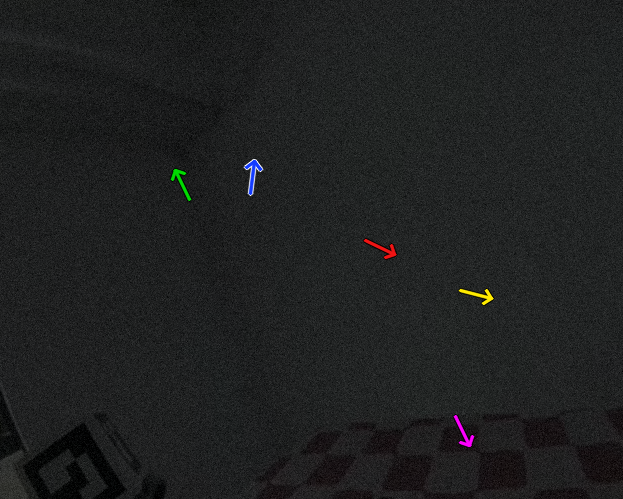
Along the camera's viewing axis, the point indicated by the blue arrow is 61.3 inches out.
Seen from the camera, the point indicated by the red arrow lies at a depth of 44.4 inches.
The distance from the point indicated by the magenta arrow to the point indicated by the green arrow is 77.9 inches.
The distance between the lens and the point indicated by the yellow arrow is 36.0 inches.
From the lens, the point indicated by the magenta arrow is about 13.9 inches away.
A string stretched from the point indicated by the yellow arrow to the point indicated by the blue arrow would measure 48.9 inches.
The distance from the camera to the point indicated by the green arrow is 72.5 inches.
